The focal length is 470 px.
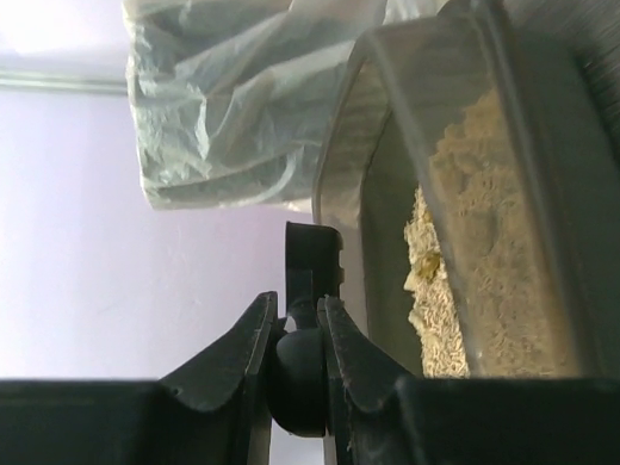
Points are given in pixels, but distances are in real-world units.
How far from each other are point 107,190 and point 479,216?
0.882 meters

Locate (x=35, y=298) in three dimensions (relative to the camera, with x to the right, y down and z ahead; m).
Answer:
(-0.520, 0.125, 0.870)

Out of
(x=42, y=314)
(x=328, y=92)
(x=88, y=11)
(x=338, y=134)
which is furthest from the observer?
(x=42, y=314)

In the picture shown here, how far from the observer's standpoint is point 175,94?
396mm

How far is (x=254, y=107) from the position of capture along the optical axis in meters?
0.411

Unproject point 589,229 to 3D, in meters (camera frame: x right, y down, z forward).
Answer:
(0.109, -0.001, 0.182)

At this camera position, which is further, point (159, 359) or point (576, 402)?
point (159, 359)

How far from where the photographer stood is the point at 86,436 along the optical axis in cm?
3.1

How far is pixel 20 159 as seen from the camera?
919 mm

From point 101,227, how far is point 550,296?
89.5cm

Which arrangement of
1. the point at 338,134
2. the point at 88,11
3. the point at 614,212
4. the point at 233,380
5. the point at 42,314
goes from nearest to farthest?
the point at 233,380, the point at 614,212, the point at 338,134, the point at 88,11, the point at 42,314

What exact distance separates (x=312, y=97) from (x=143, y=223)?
609 mm

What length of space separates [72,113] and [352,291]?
807 mm

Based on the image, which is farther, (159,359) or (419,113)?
(159,359)

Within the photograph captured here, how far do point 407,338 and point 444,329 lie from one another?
70 mm

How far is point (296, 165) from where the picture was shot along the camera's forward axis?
0.468 metres

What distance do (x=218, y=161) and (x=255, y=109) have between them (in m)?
0.056

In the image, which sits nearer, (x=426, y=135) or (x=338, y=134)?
(x=426, y=135)

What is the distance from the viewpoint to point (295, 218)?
38.40 inches

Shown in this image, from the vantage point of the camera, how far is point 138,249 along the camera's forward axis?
3.006 feet

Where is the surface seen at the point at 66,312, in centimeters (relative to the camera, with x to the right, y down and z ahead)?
(-46.2, 15.2, 87.3)

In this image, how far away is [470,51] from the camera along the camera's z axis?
225mm

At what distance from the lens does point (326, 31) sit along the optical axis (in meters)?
0.434
